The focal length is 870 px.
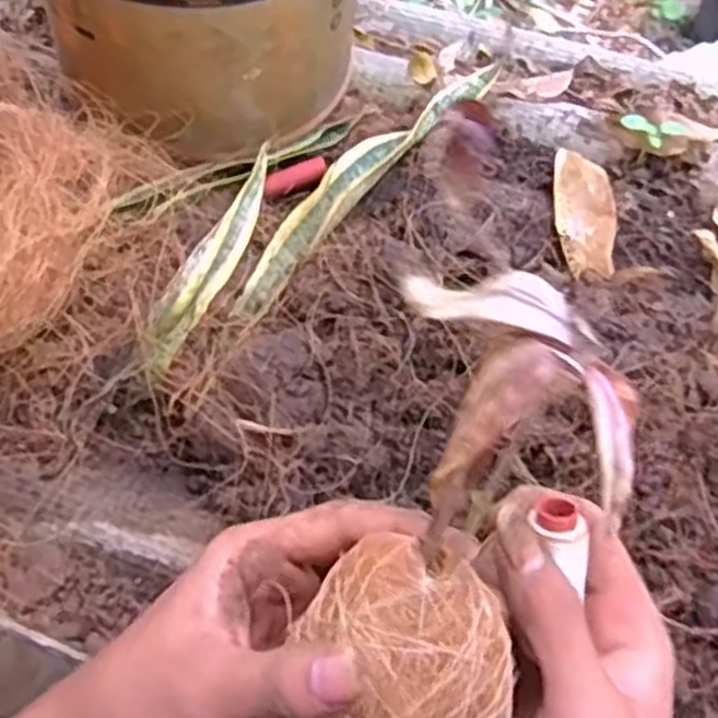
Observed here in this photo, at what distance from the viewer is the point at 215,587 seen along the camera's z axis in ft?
0.958

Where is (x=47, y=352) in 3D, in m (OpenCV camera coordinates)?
(-0.144, -0.004, 0.399)

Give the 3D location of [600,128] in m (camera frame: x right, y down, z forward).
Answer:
(0.141, -0.136, 0.508)

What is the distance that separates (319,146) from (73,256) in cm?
15.3

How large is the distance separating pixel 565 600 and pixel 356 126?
30.0 centimetres

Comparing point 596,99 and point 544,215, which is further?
point 596,99

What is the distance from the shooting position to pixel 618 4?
1.926 meters

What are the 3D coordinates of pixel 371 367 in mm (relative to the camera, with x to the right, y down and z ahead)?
(5, 2, 399)

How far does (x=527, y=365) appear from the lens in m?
0.228

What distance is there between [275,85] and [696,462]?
0.861 ft

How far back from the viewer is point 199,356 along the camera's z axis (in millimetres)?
407

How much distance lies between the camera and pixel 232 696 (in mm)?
257

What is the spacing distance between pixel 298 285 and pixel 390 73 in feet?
0.626

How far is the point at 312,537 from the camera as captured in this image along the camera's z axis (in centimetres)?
29.5

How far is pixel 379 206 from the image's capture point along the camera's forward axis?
1.570ft

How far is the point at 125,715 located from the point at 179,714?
2.3 centimetres

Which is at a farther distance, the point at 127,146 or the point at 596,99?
the point at 596,99

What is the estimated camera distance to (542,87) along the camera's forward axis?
1.697ft

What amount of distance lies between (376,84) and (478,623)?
1.167ft

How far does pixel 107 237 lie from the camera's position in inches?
16.33
